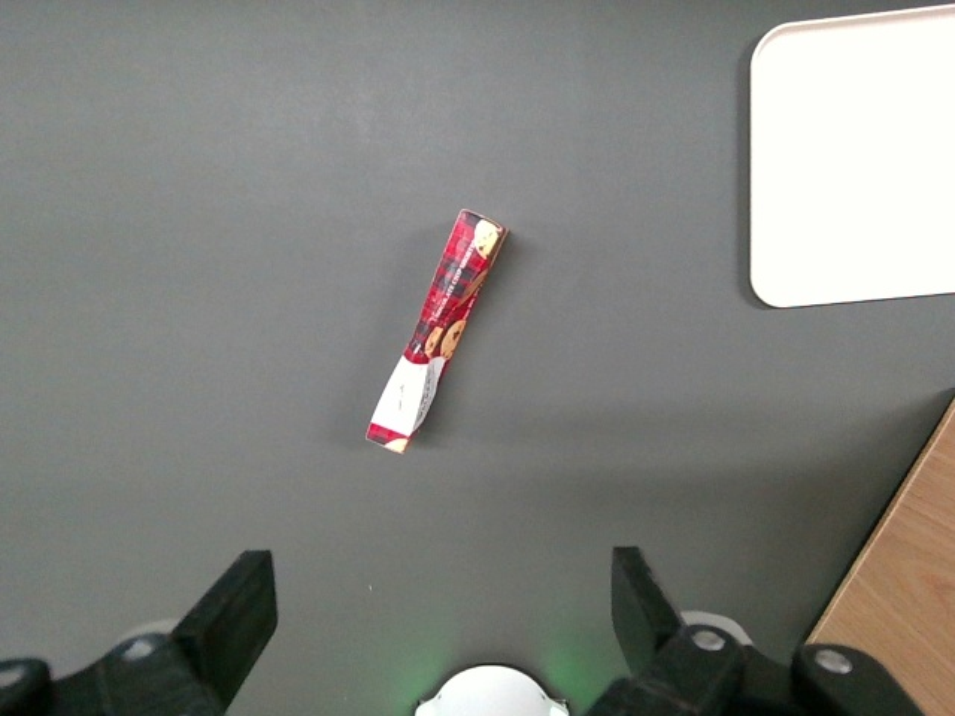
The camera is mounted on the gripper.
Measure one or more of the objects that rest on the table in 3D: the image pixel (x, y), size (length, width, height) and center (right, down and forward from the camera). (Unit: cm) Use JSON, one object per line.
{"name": "red snack box", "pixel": [473, 243], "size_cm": [23.0, 4.5, 8.6], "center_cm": [-3.9, -2.6, 56.7]}

